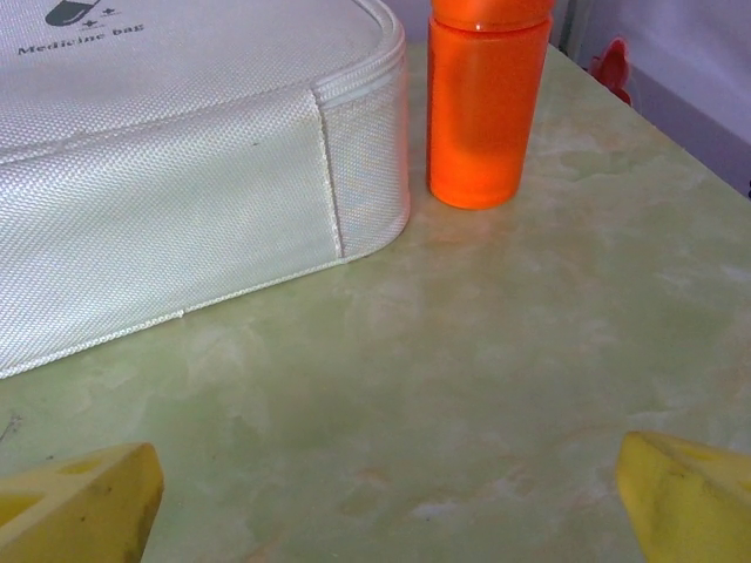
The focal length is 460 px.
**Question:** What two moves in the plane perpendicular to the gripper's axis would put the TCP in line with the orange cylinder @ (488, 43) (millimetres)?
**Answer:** right 42, up 83

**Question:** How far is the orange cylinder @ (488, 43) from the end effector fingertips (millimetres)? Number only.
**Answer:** 164

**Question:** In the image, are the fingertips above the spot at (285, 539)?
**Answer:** yes

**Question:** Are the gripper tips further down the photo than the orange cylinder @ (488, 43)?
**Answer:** yes

